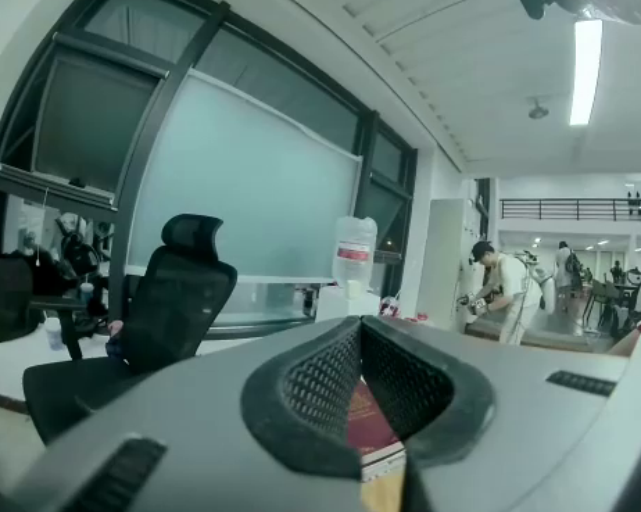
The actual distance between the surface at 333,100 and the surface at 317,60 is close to 0.45 m.
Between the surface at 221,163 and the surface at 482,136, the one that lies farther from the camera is the surface at 482,136.
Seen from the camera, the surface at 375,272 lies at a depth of 2.72 m.
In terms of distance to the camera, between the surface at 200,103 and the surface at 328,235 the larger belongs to the surface at 328,235.
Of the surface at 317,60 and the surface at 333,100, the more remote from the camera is the surface at 333,100.
